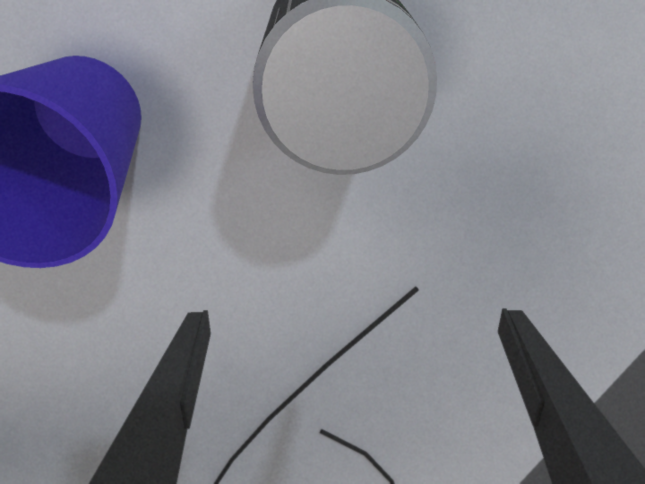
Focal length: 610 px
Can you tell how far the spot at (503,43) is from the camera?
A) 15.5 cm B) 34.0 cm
B
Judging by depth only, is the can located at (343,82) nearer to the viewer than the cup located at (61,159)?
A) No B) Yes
B
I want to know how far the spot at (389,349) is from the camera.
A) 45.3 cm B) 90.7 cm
A
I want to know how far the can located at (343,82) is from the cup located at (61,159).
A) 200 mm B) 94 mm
A
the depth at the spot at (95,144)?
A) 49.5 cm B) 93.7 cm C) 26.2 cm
C
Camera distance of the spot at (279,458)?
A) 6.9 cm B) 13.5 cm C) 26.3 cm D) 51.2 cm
D
